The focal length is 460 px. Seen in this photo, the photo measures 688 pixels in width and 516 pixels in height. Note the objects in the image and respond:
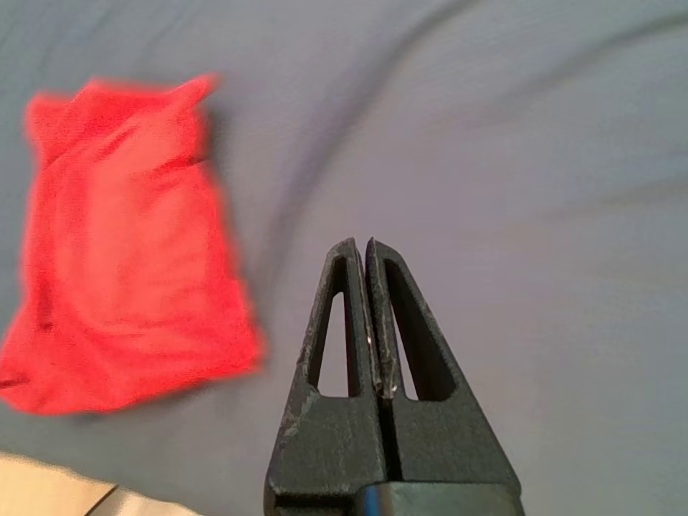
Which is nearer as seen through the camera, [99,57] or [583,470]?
[583,470]

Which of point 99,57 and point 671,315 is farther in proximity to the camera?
point 99,57

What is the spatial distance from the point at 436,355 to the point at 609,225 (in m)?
0.332

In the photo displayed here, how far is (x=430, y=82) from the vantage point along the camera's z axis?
1.411ft

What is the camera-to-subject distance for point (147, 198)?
399 millimetres

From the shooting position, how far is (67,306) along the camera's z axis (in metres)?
0.387

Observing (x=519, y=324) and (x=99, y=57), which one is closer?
(x=519, y=324)

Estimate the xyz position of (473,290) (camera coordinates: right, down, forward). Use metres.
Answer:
(0.102, 0.026, 0.371)

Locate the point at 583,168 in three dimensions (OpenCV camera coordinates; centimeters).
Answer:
(19.6, -7.3, 38.4)

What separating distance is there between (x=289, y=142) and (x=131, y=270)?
0.613 ft

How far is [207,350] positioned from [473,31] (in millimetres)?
377

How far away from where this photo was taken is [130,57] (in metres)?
0.490

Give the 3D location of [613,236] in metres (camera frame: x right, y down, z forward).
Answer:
(0.209, -0.017, 0.364)

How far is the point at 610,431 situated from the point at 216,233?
13.55 inches

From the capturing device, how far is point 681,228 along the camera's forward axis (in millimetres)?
356

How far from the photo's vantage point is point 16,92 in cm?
49.8

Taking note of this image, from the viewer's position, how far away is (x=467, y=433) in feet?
0.263

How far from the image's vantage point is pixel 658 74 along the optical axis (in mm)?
395

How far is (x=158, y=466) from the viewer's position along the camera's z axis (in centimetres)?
37.2

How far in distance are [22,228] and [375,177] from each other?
354 millimetres

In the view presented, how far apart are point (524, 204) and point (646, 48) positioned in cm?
17.7
